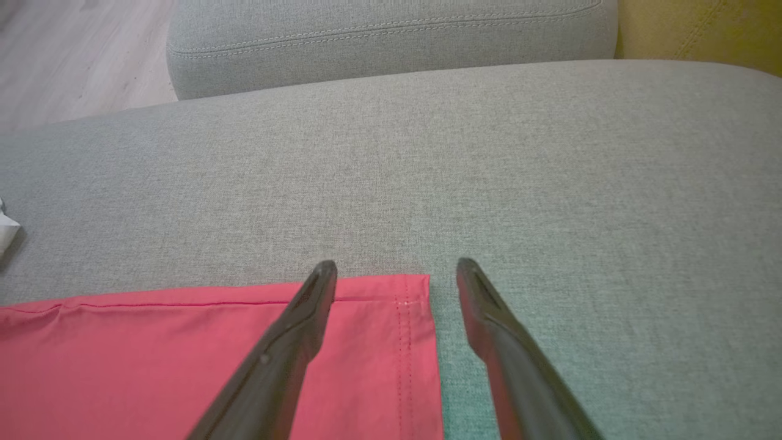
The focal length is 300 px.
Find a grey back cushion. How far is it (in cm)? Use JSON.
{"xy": [391, 43], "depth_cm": 31.7}
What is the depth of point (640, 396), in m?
0.13
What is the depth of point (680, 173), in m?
0.17
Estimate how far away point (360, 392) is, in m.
0.13
